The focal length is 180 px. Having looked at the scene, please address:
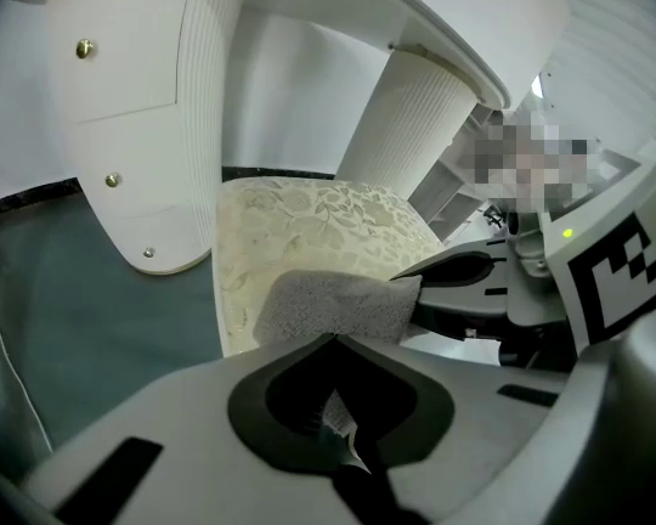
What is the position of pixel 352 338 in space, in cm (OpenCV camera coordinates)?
(1.4, 4.5, 10.4)

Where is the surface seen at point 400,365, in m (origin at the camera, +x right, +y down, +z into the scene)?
(0.031, 0.046, 0.074)

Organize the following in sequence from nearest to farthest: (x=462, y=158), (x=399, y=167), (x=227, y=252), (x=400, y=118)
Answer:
(x=227, y=252)
(x=400, y=118)
(x=399, y=167)
(x=462, y=158)

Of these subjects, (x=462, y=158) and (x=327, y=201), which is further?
(x=462, y=158)

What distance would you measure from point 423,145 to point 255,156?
0.709 metres

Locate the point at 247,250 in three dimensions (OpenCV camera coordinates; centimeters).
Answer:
(-7.5, -1.0, 16.1)

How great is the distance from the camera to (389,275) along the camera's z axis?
19.8cm

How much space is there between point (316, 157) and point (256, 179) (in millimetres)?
780

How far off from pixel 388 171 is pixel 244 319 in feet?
1.769

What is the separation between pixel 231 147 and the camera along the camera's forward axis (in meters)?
0.656

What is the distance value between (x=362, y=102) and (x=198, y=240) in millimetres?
908

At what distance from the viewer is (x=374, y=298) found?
12.8 centimetres

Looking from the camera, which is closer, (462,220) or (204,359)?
(204,359)

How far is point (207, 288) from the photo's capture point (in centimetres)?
51.1

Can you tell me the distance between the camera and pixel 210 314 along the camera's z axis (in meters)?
0.481

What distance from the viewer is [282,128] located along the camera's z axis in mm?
672

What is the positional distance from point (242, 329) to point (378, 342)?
109 millimetres

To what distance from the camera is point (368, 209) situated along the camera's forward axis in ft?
0.854

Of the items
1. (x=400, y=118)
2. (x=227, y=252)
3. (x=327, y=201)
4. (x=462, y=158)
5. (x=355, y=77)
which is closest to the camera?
(x=227, y=252)

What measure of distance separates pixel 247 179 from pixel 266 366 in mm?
232

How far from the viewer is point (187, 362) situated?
1.296 feet

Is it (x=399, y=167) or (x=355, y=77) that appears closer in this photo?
(x=399, y=167)

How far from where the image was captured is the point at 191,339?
0.426 m
